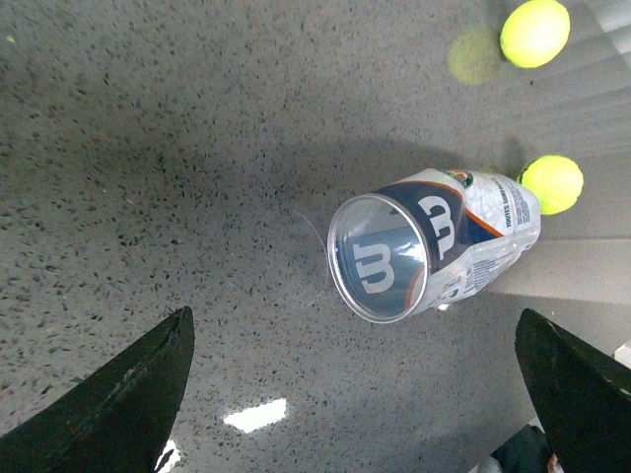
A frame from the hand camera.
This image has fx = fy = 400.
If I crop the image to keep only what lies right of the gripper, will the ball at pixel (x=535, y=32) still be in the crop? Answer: Yes
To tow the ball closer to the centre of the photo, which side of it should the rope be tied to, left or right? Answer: Left
